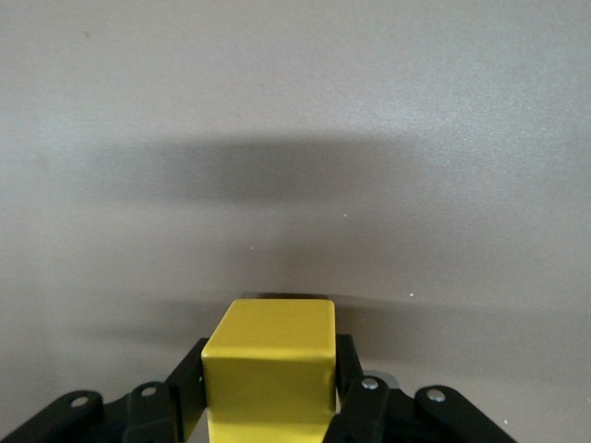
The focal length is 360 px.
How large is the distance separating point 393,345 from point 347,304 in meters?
0.03

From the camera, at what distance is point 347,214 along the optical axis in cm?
17.3

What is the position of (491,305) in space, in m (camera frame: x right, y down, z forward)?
(0.093, 0.040, 0.170)

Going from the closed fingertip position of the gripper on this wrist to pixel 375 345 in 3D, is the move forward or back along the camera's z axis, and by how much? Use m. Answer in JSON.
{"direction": "forward", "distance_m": 0.020}

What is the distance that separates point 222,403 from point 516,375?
5.60 inches

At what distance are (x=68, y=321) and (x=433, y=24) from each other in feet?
0.82

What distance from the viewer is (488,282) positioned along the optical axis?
16.8 centimetres

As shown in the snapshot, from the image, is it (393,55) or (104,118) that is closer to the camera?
(393,55)

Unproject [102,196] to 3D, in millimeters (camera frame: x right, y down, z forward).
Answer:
(-106, -15, 193)

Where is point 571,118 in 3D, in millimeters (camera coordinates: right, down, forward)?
(115, -44, 150)

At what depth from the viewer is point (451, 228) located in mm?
167

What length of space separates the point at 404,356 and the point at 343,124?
120mm

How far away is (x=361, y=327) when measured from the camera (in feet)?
0.60

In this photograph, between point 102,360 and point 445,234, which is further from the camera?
point 102,360

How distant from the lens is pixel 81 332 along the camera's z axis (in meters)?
0.21

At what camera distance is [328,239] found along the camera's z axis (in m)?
0.18

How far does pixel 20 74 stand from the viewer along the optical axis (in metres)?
0.19

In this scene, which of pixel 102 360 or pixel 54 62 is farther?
pixel 102 360

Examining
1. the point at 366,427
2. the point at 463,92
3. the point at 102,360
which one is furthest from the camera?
the point at 102,360

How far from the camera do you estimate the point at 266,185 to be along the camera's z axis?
6.97 inches

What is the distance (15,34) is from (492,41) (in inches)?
9.12

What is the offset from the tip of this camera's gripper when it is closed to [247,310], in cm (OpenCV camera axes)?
(-1.2, -1.9, 0.2)

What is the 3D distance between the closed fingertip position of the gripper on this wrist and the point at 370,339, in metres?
0.05

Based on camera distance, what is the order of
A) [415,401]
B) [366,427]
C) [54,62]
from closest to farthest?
1. [366,427]
2. [415,401]
3. [54,62]

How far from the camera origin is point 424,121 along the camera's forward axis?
0.16 m

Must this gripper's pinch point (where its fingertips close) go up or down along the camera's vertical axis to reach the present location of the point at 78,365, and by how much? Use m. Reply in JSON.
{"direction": "down", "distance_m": 0.028}

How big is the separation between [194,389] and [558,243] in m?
0.17
